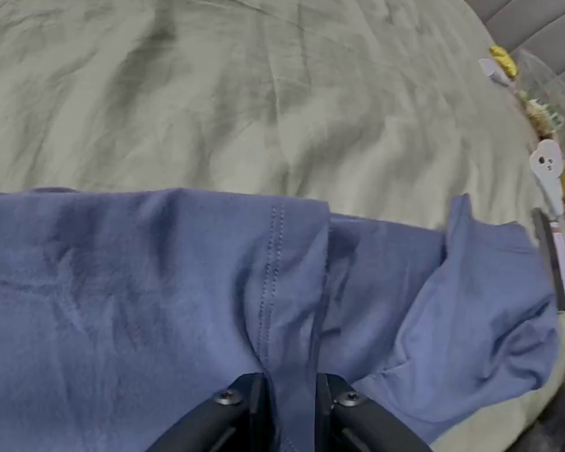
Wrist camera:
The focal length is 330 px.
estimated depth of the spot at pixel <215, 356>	117 millimetres.
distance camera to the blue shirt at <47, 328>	96 millimetres.
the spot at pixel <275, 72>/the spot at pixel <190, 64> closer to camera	The spot at pixel <190, 64>.
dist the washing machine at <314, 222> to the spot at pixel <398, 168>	Can't see any washing machine.
